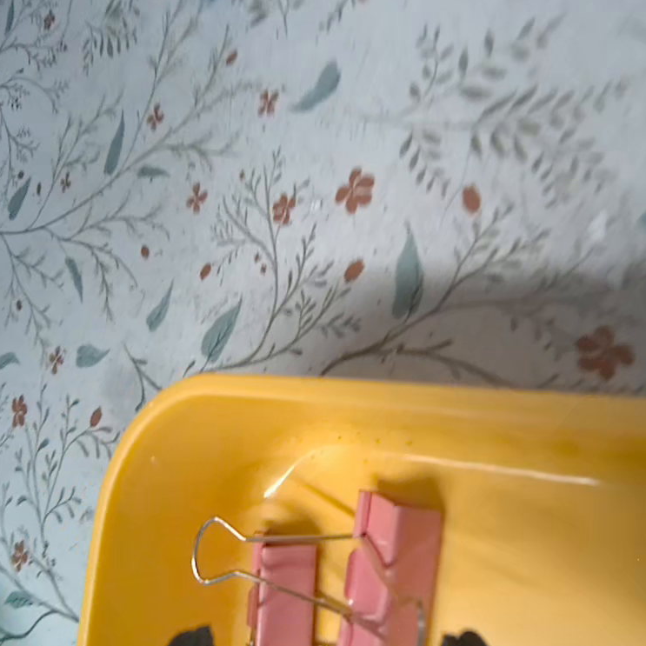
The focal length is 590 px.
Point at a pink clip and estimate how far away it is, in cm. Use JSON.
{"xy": [388, 576], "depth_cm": 16.7}
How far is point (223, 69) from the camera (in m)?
0.283
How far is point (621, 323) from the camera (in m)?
0.161
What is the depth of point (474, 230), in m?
0.192
